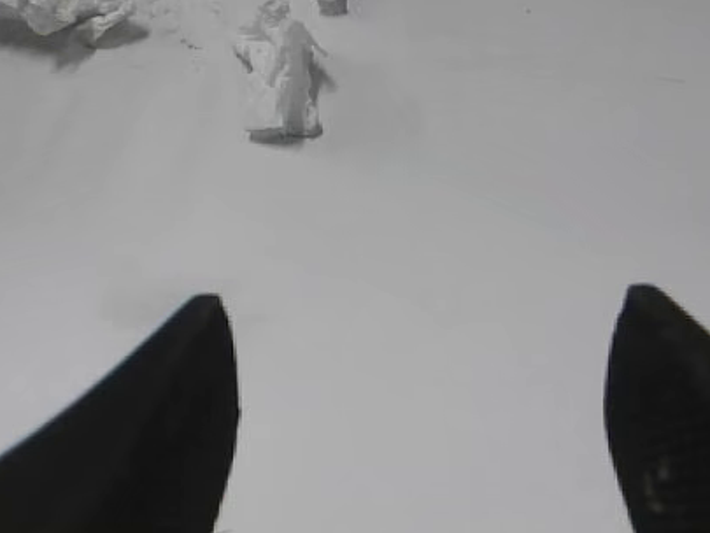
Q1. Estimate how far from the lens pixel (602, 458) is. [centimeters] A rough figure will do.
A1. The depth is 33 cm.

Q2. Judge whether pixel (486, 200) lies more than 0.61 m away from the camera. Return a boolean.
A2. false

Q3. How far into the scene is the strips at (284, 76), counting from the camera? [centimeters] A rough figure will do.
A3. 40 cm, roughly.

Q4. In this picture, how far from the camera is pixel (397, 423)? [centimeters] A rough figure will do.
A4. About 34 cm.

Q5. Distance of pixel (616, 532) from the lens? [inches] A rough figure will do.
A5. I'd estimate 12 in.

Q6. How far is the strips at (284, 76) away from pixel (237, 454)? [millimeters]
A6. Looks like 173 mm.

